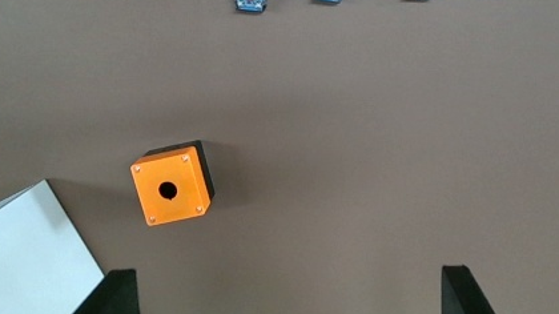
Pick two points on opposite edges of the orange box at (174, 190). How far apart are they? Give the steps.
Real size ≈ 8.7 cm
Edges: (164, 148), (182, 219)
Size in pixels = sqrt((182 - 164)^2 + (219 - 148)^2) = 73 px
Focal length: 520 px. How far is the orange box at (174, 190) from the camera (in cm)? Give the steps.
Distance = focal length * real size / size in pixels = 520 * 8.7 / 73 = 62.0 cm
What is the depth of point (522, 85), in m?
0.65
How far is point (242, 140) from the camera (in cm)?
65.9
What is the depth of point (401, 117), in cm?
65.4
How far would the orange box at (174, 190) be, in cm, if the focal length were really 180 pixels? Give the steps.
Distance = focal length * real size / size in pixels = 180 * 8.7 / 73 = 21.5 cm
